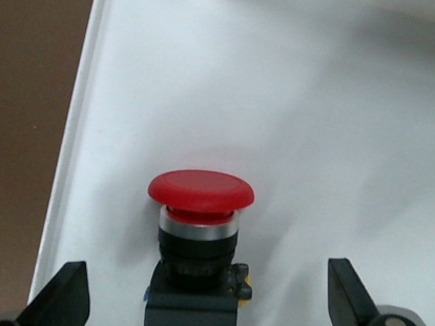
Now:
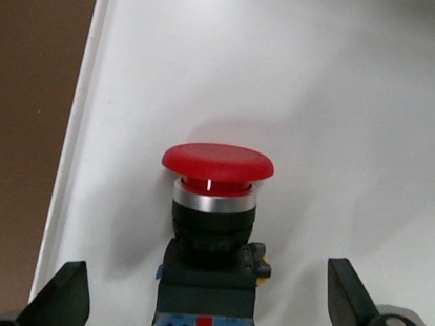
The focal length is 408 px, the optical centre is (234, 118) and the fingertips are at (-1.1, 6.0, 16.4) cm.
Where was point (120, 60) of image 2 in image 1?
[109, 92]
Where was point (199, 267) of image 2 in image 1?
[183, 290]
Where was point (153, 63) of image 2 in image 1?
[141, 95]
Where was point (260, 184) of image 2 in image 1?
[241, 210]
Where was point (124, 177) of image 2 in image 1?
[114, 202]
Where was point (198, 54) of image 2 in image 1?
[183, 85]
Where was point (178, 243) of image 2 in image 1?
[164, 267]
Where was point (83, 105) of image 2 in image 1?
[74, 135]
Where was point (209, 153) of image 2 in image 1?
[193, 183]
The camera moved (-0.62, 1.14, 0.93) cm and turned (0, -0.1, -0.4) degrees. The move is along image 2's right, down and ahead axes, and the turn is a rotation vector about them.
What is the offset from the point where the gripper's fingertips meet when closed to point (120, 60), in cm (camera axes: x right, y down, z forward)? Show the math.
Same point in image 1: (109, 92)
Lens distortion: small
Without the rotation = (109, 92) rotated by (0, 0.1, 0.4) degrees = (110, 91)
Parallax in y = 91 - 60 = 31 px
Pixels from centre = 91 - 118 = -27 px
Depth = (focal length * move down - pixels from centre * move ahead) / parallax = (408 * 1.14 - (-27) * 0.93) / 31 = (465.12 - (-25.11)) / 31 = 490.23 / 31 = 15.8 cm
Right of the camera = (x - centre x) * depth / focal length = (120 - 234) * 15.8 / 408 = -4.4 cm
Down from the camera = (y - centre y) * depth / focal length = (60 - 118) * 15.8 / 408 = -2.2 cm
From the fingertips = (right, down, depth) - fingertips = (-4.4, -2.2, 15.8) - (-1.1, 6.0, 16.4) = (-3.3, -8.2, -0.6) cm
If I closed now, would that point be between the fingertips? no
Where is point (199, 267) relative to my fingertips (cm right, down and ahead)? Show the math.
Same point in image 1: (183, 290)
Lens distortion: small
Without the rotation = (183, 290) rotated by (0, 0.1, 0.4) degrees = (183, 290)
Parallax in y = 290 - 267 = 23 px
Pixels from centre = 290 - 118 = 172 px
Depth = (focal length * move down - pixels from centre * move ahead) / parallax = (408 * 1.14 - 172 * 0.93) / 23 = (465.12 - 159.96) / 23 = 305.16 / 23 = 13.3 cm
Right of the camera = (x - centre x) * depth / focal length = (199 - 234) * 13.3 / 408 = -1.1 cm
Down from the camera = (y - centre y) * depth / focal length = (267 - 118) * 13.3 / 408 = 4.9 cm
From the fingertips = (right, down, depth) - fingertips = (-1.1, 4.9, 13.3) - (-1.1, 6.0, 16.4) = (0.0, -1.1, -3.1) cm
If I closed now, would that point be between the fingertips? maybe
